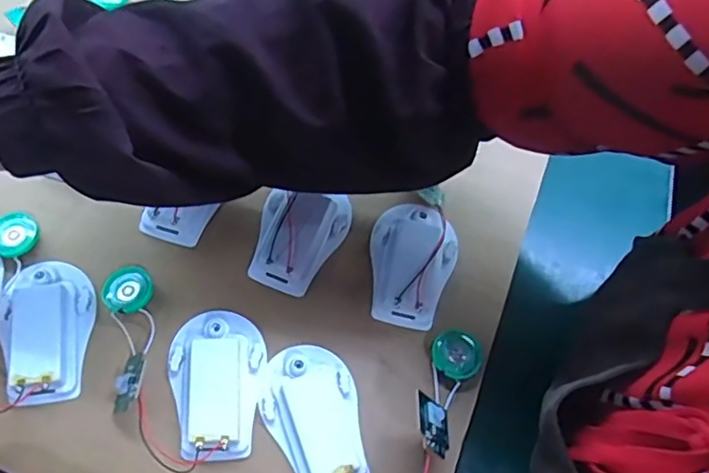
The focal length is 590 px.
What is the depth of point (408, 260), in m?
0.347
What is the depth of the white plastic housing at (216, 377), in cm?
32.2
